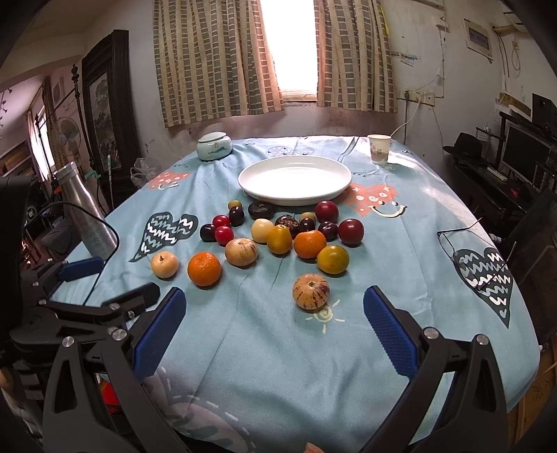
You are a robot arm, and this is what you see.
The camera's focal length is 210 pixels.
> Measure the spot at pixel (306, 96) to the spot at pixel (203, 144), straight line. (Unit: centimeters) No need to be exact. Answer in a sentence.
Measured point to point, the spot at pixel (306, 96) and the spot at pixel (203, 144) are 78 centimetres apart.
> What is the distance between the camera and the spot at pixel (231, 125)? (Unit: centimeters) No need to be exact. Answer in a sentence.
The estimated depth of the spot at pixel (231, 125) from the camera is 132 centimetres.
> How far off is the spot at pixel (306, 96) from whoever took this picture? (Unit: centimeters) No need to be exact. Answer in a sentence.
The spot at pixel (306, 96) is at a depth of 112 centimetres.
> Figure out the depth difference between the spot at pixel (448, 138) and the closer spot at pixel (306, 173)
(Unit: centimeters) No need to be exact. Answer in a sentence.
The front-to-back separation from the spot at pixel (306, 173) back to the spot at pixel (448, 138) is 46 centimetres.
> What distance separates the spot at pixel (400, 338) from the spot at pixel (306, 173)? (Unit: centimeters) No need to be exact. Answer in a sentence.
The spot at pixel (400, 338) and the spot at pixel (306, 173) are 50 centimetres apart.
